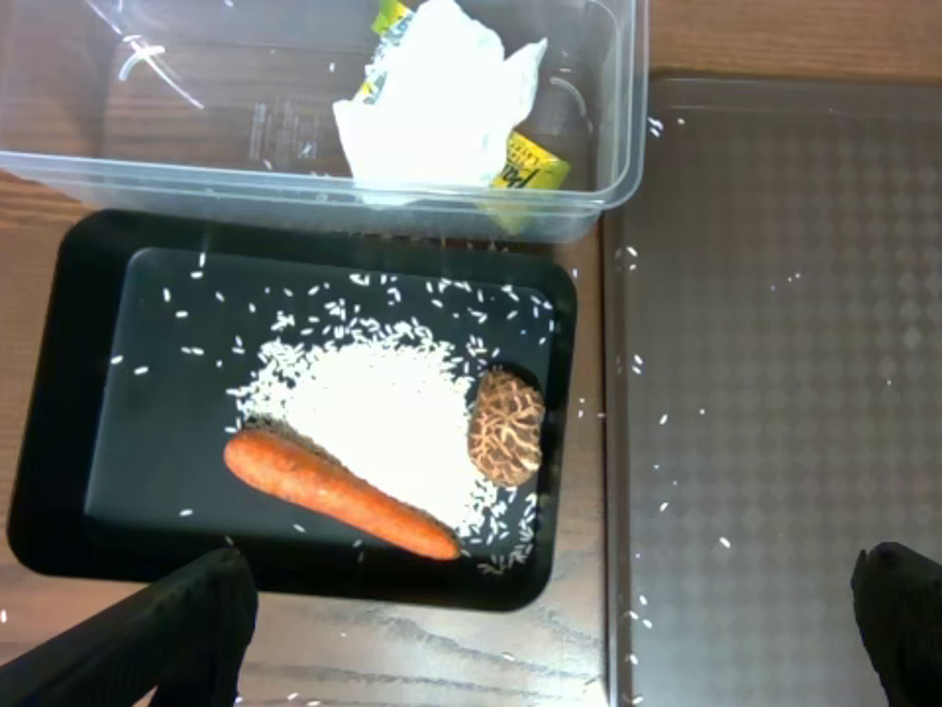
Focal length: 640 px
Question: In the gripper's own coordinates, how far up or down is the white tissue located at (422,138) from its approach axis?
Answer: The gripper should go 2.6 centimeters up.

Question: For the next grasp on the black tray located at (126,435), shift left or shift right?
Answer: Left.

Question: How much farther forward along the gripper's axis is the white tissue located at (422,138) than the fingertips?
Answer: The white tissue located at (422,138): 28.5 centimeters.

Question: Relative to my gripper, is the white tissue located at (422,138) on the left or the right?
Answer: That's left.

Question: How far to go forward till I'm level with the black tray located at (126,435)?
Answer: Roughly 22.7 centimeters ahead of the tips.

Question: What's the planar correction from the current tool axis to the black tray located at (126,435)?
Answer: Move the gripper 24.1 centimeters left and 12.5 centimeters down.

